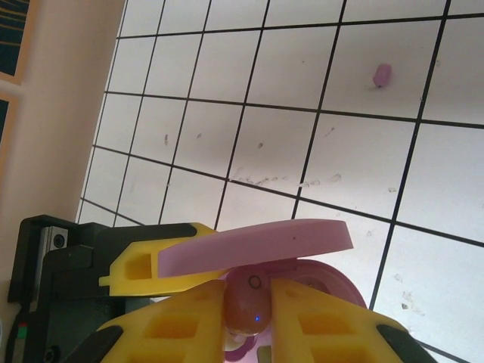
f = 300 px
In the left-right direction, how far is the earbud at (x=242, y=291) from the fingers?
Should be 2mm to the left.
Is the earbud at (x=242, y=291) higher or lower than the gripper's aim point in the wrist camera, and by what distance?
8mm up in the tool frame.
